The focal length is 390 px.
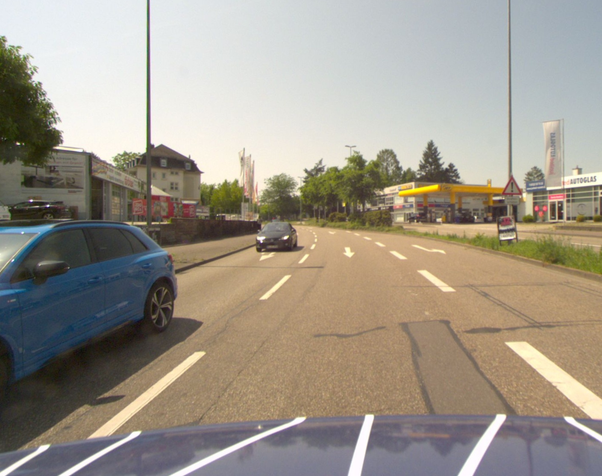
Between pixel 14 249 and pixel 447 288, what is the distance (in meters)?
7.28

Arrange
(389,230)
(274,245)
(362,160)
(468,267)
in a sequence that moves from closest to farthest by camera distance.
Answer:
(468,267) < (274,245) < (389,230) < (362,160)

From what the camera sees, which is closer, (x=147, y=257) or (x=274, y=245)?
(x=147, y=257)

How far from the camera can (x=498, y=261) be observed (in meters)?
12.3

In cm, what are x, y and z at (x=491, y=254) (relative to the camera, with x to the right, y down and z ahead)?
(722, 65, 1360)

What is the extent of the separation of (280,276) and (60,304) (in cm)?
750

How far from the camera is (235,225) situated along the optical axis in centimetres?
3252

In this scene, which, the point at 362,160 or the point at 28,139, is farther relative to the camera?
the point at 362,160

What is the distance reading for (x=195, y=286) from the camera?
1065 centimetres

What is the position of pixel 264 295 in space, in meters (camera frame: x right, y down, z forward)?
(-0.68, 1.23, 8.77)

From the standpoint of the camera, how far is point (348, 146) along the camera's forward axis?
48586mm

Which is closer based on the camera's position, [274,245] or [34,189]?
[274,245]

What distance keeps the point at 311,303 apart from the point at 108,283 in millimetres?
3769

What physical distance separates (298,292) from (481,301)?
397cm

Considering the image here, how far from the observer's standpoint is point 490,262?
39.1 feet

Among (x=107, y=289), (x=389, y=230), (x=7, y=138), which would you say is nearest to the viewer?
(x=107, y=289)

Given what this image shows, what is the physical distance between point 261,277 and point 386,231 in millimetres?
22703

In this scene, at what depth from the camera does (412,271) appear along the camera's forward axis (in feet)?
36.6

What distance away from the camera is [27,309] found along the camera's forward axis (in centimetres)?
390

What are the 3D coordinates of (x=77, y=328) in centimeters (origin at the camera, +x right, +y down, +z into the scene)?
(-216, 90, 444)

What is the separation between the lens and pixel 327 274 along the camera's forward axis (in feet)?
37.6

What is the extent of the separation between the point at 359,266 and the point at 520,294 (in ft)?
19.4

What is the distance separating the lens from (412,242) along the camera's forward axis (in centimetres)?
2229
